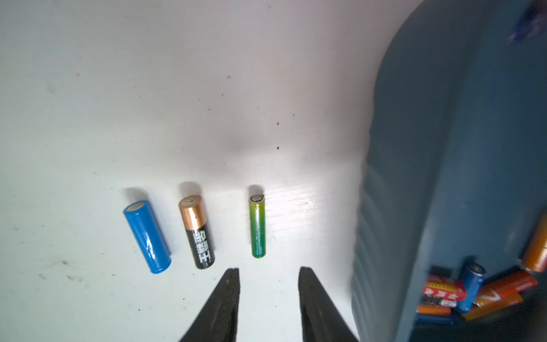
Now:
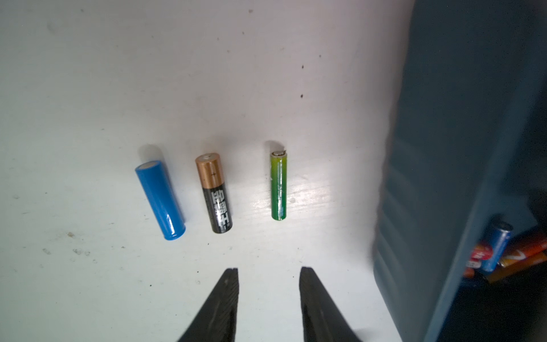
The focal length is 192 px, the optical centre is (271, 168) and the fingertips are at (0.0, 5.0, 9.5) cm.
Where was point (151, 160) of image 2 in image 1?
[138, 200]
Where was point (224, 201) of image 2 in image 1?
[206, 240]
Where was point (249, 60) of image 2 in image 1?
[228, 117]
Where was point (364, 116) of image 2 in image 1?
[337, 166]
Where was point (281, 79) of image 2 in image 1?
[258, 134]
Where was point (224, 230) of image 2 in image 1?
[206, 266]
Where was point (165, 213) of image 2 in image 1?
[151, 248]
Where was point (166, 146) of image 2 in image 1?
[152, 188]
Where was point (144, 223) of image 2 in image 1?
[133, 254]
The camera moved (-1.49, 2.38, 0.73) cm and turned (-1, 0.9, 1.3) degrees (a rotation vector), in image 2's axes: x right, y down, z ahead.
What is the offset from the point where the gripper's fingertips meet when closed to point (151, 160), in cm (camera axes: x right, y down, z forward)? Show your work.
Same point in image 1: (138, 200)
Lens distortion: small
Without the rotation = (138, 200) rotated by (1, -0.9, -1.3) degrees = (135, 200)
Shift in y = 200 - 160 = 40 px
Pixels from centre = 200 - 168 = 32 px
Depth = (focal length * move down - pixels from centre * move ahead) / shift = (192 * 2.38 - 32 * 0.73) / 40 = (456.96 - 23.36) / 40 = 433.6 / 40 = 10.8 cm
Right of the camera = (x - centre x) * depth / focal length = (151 - 271) * 10.8 / 192 = -6.8 cm
Down from the camera = (y - centre y) * depth / focal length = (160 - 168) * 10.8 / 192 = -0.5 cm
From the fingertips = (right, down, depth) - fingertips = (-6.8, -0.5, 10.8) - (0.0, 5.0, 9.5) = (-6.8, -5.5, 1.3) cm
Would the fingertips close on that exact spot? no
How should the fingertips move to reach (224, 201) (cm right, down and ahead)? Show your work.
Same point in image 1: (206, 240)
Lens distortion: small
Without the rotation = (206, 240) rotated by (1, -0.9, -1.3) degrees = (205, 238)
Shift in y = 238 - 201 = 37 px
Pixels from centre = 238 - 168 = 70 px
Depth = (focal length * move down - pixels from centre * move ahead) / shift = (192 * 2.38 - 70 * 0.73) / 37 = (456.96 - 51.1) / 37 = 405.86 / 37 = 11.0 cm
Right of the camera ~ -2.7 cm
Down from the camera ~ 1.7 cm
From the fingertips = (right, down, depth) - fingertips = (-2.7, 1.7, 11.0) - (0.0, 5.0, 9.5) = (-2.7, -3.3, 1.5) cm
Would the fingertips close on that exact spot? no
